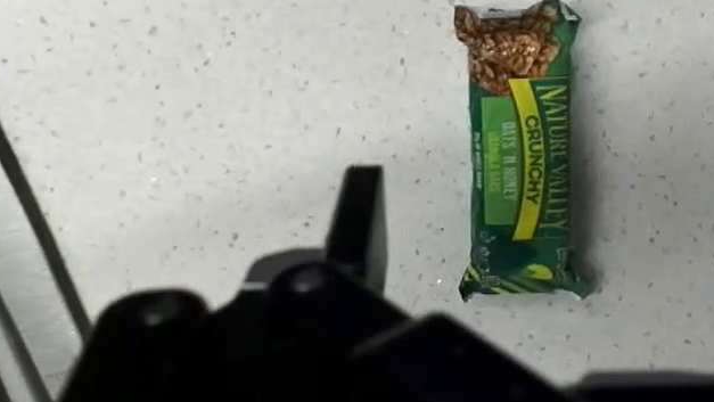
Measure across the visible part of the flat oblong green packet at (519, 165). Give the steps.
Real span: about 11.6 cm
Endpoints: (515, 10), (524, 293)
Apparent span = sqrt((524 - 515)^2 + (293 - 10)^2) = 283 px
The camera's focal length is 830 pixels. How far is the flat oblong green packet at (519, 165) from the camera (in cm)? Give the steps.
Depth = focal length * real span / apparent span = 830 * 11.6 / 283 = 34.0 cm
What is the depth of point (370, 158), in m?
0.351
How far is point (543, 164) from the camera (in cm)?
32.8
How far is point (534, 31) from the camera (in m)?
0.322
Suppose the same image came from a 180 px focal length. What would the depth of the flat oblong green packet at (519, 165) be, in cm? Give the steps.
Depth = focal length * real span / apparent span = 180 * 11.6 / 283 = 7.4 cm
